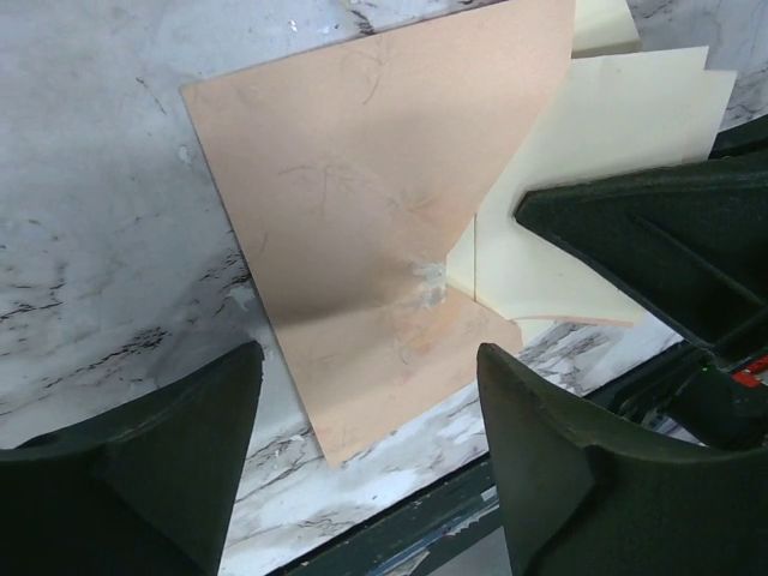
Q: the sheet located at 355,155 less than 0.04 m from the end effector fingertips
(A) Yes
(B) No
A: (B) No
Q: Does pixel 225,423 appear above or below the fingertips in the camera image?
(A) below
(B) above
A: (A) below
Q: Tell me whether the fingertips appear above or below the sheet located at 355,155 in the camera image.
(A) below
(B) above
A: (A) below
